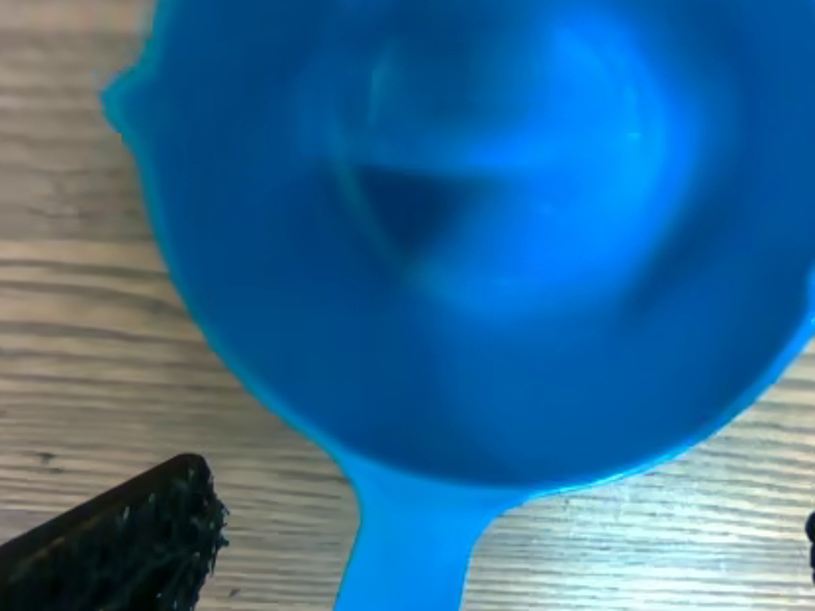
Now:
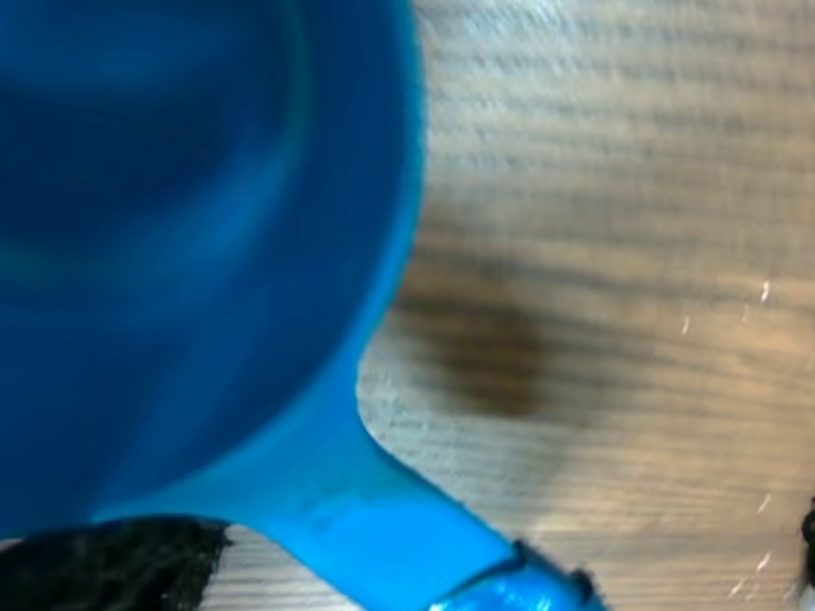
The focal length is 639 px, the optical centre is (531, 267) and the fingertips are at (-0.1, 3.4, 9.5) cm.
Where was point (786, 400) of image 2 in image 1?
out of view
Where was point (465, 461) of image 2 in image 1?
[735, 469]
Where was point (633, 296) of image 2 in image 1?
out of view
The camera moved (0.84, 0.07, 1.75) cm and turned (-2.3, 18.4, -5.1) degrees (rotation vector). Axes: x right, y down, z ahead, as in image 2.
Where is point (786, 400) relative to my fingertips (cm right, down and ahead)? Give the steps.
Same point in image 1: out of view, so can't triangulate
Depth by eye: about 15.3 cm
Right of the camera = (x - centre x) * depth / focal length = (786 - 531) * 15.3 / 639 = 6.1 cm
Down from the camera = (y - centre y) * depth / focal length = (400 - 267) * 15.3 / 639 = 3.2 cm
Offset = (right, down, depth) - fingertips = (6.1, 3.2, 15.3) - (-0.1, 3.4, 9.5) = (6.2, -0.2, 5.8) cm
Between the fingers? no
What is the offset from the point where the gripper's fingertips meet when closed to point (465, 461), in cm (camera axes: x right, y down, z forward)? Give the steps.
Same point in image 1: (735, 469)
Lens distortion: small
With the camera's turn undone = (735, 469) rotated by (2.3, -18.4, 5.1) degrees = (506, 440)
Parallax in x = 506 - 465 = 41 px
Pixels from centre = 506 - 531 = -25 px
Depth = (focal length * move right - pixels from centre * move ahead) / parallax = (639 * 0.84 - (-25) * 1.75) / 41 = (536.76 - (-43.75)) / 41 = 580.51 / 41 = 14.2 cm
Right of the camera = (x - centre x) * depth / focal length = (465 - 531) * 14.2 / 639 = -1.5 cm
Down from the camera = (y - centre y) * depth / focal length = (461 - 267) * 14.2 / 639 = 4.3 cm
Offset = (right, down, depth) - fingertips = (-1.5, 4.3, 14.2) - (-0.1, 3.4, 9.5) = (-1.4, 0.9, 4.7) cm
Between the fingers? no
